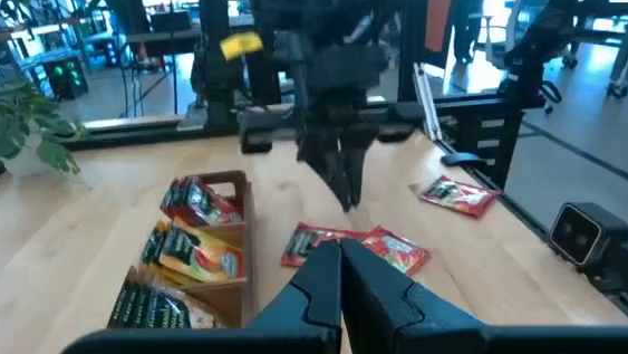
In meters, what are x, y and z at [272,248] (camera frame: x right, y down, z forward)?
(-0.044, 0.075, 0.380)

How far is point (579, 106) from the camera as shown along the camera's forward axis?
3.024 m

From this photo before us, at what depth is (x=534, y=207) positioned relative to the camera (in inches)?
70.77

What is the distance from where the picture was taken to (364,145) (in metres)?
0.338

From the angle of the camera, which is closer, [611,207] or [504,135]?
[504,135]

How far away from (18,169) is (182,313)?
48.4 cm

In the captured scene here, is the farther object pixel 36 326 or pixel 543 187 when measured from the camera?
pixel 543 187

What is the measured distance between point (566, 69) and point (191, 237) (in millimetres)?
4865

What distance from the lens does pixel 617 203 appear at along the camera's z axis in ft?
5.880

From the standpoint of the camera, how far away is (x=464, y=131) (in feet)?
2.384

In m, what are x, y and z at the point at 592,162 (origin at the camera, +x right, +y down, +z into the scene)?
(1.651, -0.085, 2.182)

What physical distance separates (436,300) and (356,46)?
28.1 centimetres

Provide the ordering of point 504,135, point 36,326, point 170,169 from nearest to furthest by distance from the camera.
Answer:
point 36,326
point 170,169
point 504,135

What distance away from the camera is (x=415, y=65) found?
65.5cm

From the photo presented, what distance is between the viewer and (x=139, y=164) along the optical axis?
0.588 meters

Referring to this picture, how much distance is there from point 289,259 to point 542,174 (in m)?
2.166

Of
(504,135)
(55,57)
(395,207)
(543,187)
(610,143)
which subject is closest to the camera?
(395,207)

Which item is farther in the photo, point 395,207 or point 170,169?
point 170,169

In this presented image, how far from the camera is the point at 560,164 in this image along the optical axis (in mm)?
2175

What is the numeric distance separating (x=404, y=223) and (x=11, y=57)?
4.674 metres

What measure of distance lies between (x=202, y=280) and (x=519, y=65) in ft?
2.340

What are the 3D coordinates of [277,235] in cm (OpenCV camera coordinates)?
(-4.1, 6.4, 40.0)

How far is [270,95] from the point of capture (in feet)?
3.704
